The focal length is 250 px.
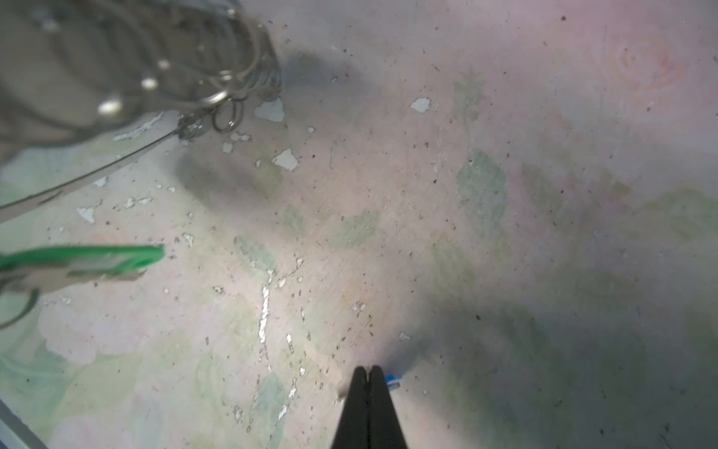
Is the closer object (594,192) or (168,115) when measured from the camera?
(594,192)

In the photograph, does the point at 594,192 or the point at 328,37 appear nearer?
the point at 594,192

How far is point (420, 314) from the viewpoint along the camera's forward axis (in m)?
0.153

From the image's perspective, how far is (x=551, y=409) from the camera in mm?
144

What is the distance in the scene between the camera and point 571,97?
6.31 inches

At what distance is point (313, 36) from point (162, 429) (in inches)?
10.14

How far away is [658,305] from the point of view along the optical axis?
14.5 cm

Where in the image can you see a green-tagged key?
[97, 258]

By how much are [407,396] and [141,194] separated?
21.2cm

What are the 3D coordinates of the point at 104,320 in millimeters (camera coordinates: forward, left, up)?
(165, 171, -52)

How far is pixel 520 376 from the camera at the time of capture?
146mm

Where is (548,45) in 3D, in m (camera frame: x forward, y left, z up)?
(0.164, -0.118, 0.116)

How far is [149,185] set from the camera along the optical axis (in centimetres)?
17.2

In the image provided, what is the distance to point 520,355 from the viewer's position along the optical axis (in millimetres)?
147

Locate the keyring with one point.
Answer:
(227, 115)

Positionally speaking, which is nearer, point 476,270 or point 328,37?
point 476,270

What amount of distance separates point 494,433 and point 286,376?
125 mm

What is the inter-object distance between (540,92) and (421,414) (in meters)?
0.200

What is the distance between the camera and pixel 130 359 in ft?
0.530
